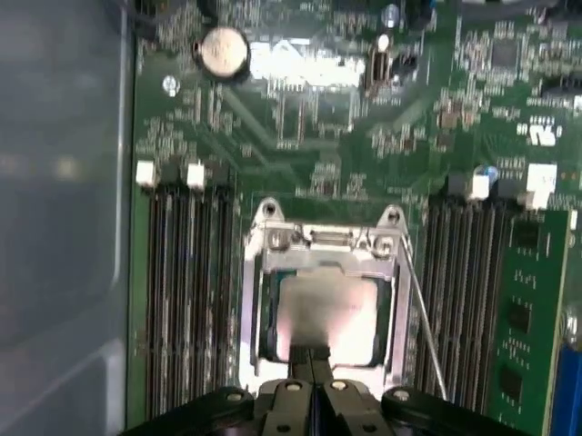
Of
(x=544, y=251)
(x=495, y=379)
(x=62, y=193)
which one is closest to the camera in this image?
(x=62, y=193)

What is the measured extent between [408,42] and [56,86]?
0.138 m

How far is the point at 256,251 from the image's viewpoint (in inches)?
6.33

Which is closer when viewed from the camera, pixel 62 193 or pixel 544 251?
pixel 62 193

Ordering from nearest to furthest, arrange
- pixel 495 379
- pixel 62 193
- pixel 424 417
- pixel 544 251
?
pixel 424 417 < pixel 62 193 < pixel 544 251 < pixel 495 379

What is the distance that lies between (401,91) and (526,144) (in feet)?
0.201

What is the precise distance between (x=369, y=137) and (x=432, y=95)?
0.033m

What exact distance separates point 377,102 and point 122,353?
163mm

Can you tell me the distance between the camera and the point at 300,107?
0.159 metres

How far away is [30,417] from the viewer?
0.110 m

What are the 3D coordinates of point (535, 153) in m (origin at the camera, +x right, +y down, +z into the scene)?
(0.111, -0.031, 0.160)

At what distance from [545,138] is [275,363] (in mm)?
157

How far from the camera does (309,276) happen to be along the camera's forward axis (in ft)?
0.515

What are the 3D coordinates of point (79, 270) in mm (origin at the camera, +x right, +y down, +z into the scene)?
(-76, 18, 130)

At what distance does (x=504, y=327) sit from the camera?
155 millimetres

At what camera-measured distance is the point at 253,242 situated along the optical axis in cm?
16.1

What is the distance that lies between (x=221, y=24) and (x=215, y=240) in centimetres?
9.5

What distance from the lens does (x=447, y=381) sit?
165 mm

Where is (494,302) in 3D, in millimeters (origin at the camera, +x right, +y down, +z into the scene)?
(92, 36, 160)

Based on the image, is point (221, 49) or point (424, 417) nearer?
point (424, 417)

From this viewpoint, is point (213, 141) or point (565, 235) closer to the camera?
point (565, 235)

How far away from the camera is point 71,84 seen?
0.119 metres

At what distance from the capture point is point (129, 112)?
15.8 cm
